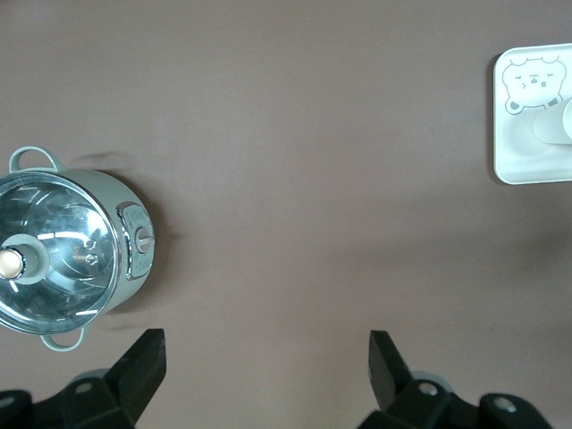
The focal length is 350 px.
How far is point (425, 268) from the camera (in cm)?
61.2
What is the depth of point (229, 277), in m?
0.628
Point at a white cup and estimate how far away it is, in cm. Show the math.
Location: (552, 122)
Endpoints: (552, 106), (552, 143)
Size in the image = 143 − 106 = 37 px
Real size ≈ 6.0 cm
Distance = focal length × real size ÷ size in the image = 350 × 6.0 ÷ 37 = 56.8 cm
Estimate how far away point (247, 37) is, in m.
0.581
